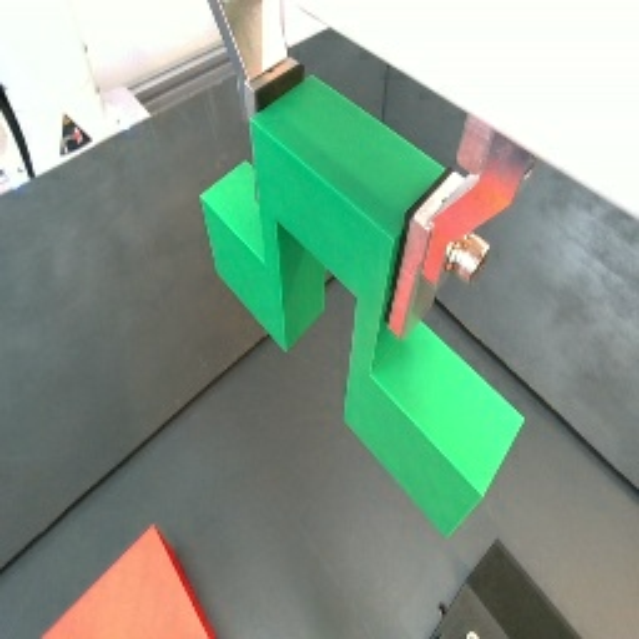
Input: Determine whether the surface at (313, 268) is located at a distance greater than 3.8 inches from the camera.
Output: yes
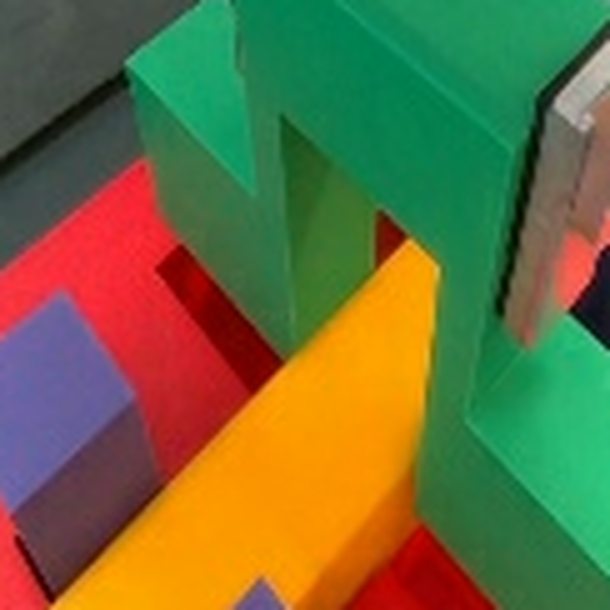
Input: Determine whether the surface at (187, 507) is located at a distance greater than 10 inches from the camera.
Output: no
